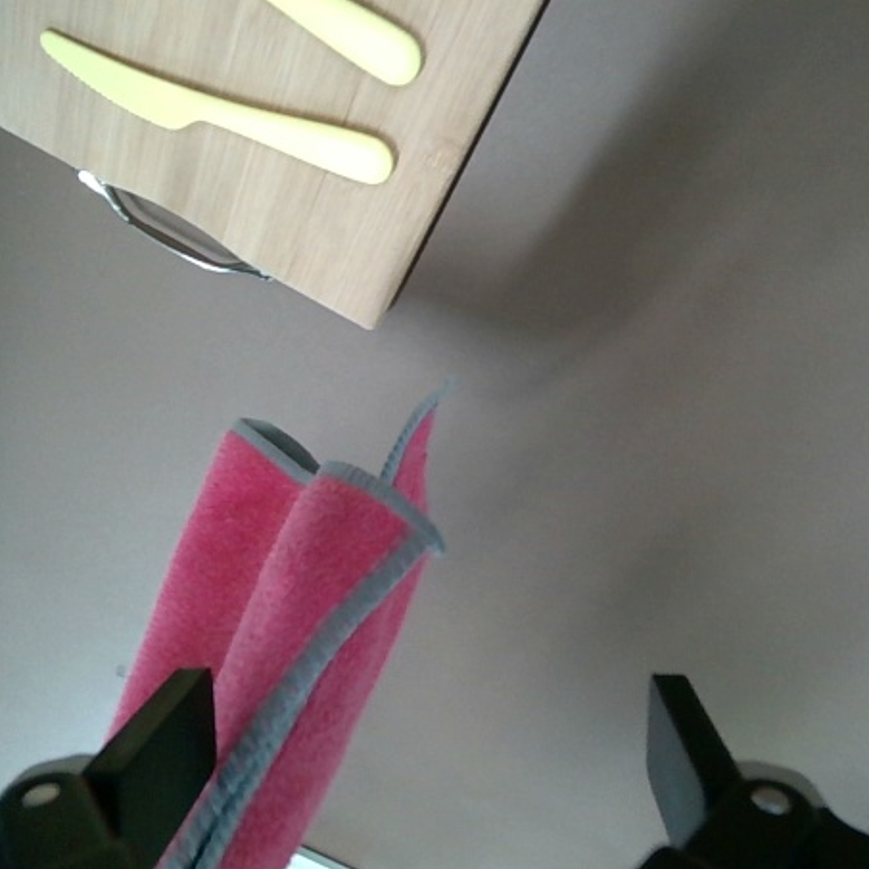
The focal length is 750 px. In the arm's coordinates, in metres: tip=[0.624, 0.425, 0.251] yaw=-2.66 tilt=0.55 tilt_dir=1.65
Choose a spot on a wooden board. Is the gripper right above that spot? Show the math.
Wooden board: pixel (338, 240)
Spot straight below the gripper: (576, 249)
Gap right in the image ≈ -0.118 m
Gap up in the image ≈ 0.001 m
Image right, in the arm's axes = (cos(yaw), sin(yaw)) = (cos(-2.66), sin(-2.66)) = (-0.886, -0.463)
Image up, in the arm's axes = (-sin(yaw), cos(yaw)) = (0.463, -0.886)
Move = gap right · image right + gap up · image up = -0.118 · (-0.886, -0.463) + 0.001 · (0.463, -0.886) = (0.105, 0.054) m
Target = tip + move = (0.624, 0.425) + (0.105, 0.054) = (0.729, 0.479) m
Length of the move = √(0.105² + 0.054²) = 0.118 m
Lined up (within 0.02 m)? 0.118 ≥ 0.02, so no
